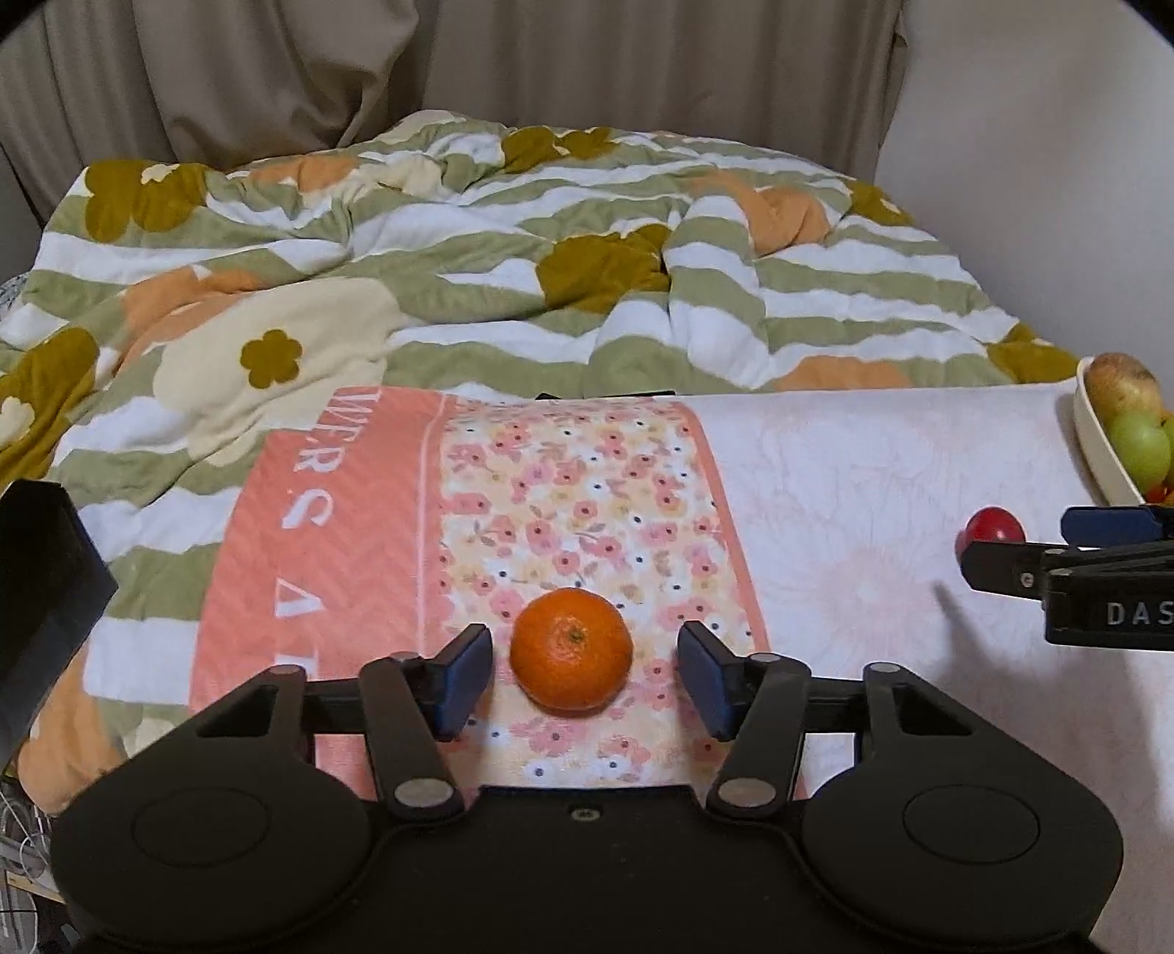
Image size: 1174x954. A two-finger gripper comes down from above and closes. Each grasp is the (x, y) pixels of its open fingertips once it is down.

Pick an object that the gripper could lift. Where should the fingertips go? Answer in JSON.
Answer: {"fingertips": [[480, 649], [663, 672]]}

